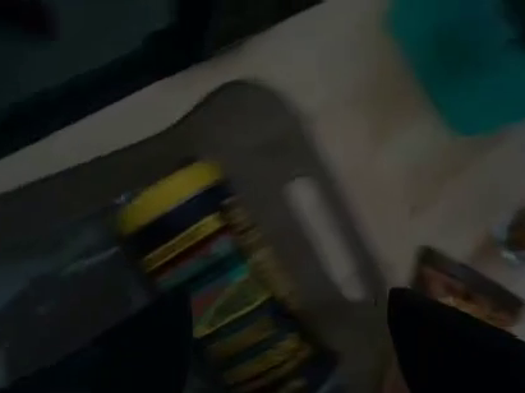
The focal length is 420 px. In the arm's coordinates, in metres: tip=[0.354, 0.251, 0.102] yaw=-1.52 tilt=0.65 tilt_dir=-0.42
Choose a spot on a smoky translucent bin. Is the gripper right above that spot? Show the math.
Smoky translucent bin: pixel (228, 166)
Going straight down, the gripper lands at: (236, 309)
Offset right in the picture ~ 0.008 m
Offset up in the picture ~ 0.078 m
Picture right, in the arm's axes = (cos(yaw), sin(yaw)) = (cos(-1.52), sin(-1.52)) = (0.051, -0.999)
Picture up, in the arm's axes = (-sin(yaw), cos(yaw)) = (0.999, 0.051)
Move = offset right * picture right + offset up * picture up = 0.008 * (0.051, -0.999) + 0.078 * (0.999, 0.051) = (0.078, -0.004) m
Target = tip + move = (0.354, 0.251) + (0.078, -0.004) = (0.432, 0.247) m
Length of the move = sqrt(0.078**2 + (-0.004)**2) = 0.078 m
Lined up (within 0.02 m)? 0.078 >= 0.02, so no
